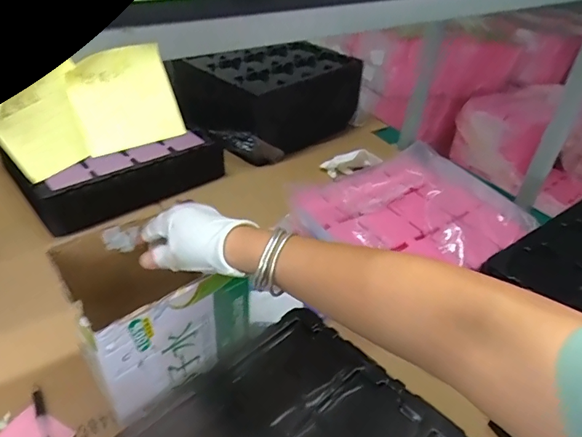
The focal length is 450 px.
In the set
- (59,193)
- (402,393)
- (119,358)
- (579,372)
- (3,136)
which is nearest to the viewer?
(579,372)

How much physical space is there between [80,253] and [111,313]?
0.090 metres

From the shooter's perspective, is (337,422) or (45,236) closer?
(337,422)

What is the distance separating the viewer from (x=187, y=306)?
485 mm

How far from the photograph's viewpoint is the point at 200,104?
113.8cm

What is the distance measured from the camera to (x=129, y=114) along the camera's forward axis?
1.192 ft

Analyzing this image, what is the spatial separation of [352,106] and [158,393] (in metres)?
0.913

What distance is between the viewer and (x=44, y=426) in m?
0.549

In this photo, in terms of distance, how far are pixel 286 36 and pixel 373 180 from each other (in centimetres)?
48.3

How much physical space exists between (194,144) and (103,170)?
0.201 meters

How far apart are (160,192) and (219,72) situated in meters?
0.356

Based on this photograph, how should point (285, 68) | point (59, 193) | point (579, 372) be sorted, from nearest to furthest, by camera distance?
1. point (579, 372)
2. point (59, 193)
3. point (285, 68)

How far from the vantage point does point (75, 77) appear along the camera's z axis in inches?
13.32

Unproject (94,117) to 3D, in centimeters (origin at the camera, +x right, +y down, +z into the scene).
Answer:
(-15.1, -7.7, 34.9)

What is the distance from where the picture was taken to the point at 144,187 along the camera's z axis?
908 millimetres

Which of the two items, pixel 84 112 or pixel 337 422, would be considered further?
pixel 337 422

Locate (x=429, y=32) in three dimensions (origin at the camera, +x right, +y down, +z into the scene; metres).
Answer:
(0.303, -0.405, 0.993)

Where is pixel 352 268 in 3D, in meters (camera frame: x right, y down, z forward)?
(0.053, 0.043, 0.391)

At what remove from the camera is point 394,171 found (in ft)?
3.058

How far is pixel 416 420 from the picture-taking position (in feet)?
1.672

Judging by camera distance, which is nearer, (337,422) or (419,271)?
(419,271)

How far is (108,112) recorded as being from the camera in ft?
1.166

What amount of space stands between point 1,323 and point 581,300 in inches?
32.71
